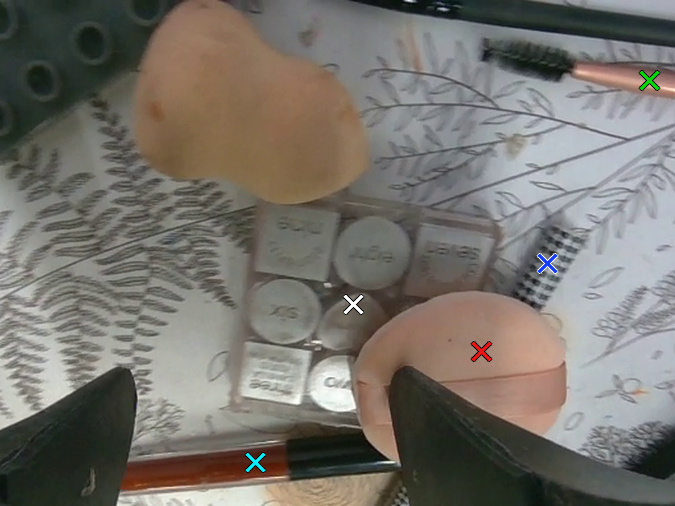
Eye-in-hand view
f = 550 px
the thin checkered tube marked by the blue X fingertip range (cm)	8.4
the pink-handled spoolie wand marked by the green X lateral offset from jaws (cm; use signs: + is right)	9.3
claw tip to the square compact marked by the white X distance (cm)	3.3
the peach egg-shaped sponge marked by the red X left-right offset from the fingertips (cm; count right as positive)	5.5
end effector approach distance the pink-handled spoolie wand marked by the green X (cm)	4.5
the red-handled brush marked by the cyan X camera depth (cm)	18.2
